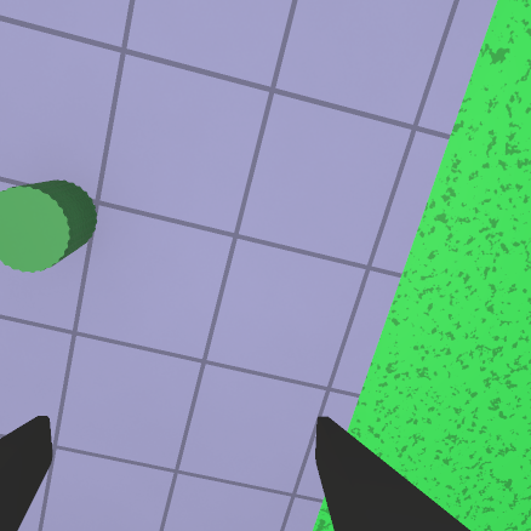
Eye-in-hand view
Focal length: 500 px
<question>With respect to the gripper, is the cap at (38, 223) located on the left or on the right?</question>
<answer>The answer is left.</answer>
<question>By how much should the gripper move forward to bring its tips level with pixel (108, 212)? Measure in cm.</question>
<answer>Roughly 3.5 cm.</answer>
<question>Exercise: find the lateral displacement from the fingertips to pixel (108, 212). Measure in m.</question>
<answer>My estimate is 0.024 m left.</answer>
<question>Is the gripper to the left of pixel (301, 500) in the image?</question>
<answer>Yep</answer>
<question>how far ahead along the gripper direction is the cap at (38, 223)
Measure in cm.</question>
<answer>Still 0.6 cm.</answer>
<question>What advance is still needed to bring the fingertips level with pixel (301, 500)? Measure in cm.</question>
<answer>Close to 3.8 cm.</answer>
